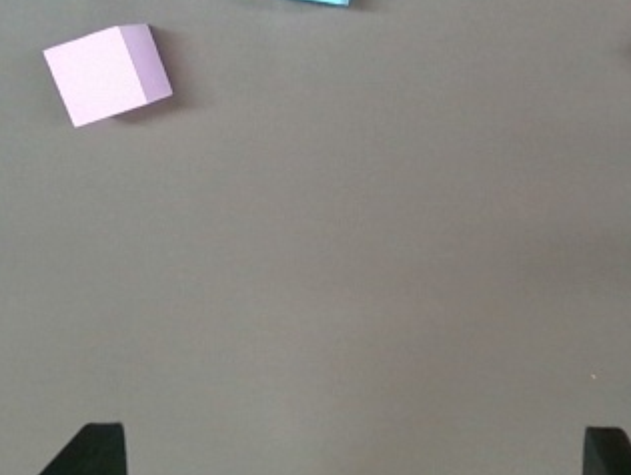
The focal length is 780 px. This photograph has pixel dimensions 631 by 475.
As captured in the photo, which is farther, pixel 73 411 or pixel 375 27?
pixel 73 411

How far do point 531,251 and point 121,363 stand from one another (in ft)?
1.216

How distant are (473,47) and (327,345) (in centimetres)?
28.1

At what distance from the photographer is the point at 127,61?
0.573m

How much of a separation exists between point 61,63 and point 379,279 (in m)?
0.299

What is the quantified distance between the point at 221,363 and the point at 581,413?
31.7cm

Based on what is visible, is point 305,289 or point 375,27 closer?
point 375,27

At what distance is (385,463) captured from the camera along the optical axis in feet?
2.315

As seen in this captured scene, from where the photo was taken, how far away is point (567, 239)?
2.043ft

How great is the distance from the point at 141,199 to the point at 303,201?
0.137m

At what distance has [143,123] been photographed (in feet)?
2.128

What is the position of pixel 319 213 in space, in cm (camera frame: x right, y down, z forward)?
(0.4, -2.1, 64.8)

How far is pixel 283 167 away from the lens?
0.642 metres

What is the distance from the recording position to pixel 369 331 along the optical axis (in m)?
0.672

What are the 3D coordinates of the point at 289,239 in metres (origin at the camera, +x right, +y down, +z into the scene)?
(-0.020, 0.001, 0.658)

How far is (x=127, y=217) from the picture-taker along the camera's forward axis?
67.4cm

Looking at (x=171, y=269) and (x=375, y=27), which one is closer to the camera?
(x=375, y=27)

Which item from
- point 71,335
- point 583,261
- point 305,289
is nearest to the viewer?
point 583,261

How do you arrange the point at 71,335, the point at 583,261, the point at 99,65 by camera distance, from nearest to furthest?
the point at 99,65
the point at 583,261
the point at 71,335

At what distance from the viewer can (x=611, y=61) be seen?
1.893 feet

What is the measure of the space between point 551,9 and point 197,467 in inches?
19.88

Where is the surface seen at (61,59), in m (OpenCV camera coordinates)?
(-0.184, -0.131, 0.580)

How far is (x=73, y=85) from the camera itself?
22.99 inches
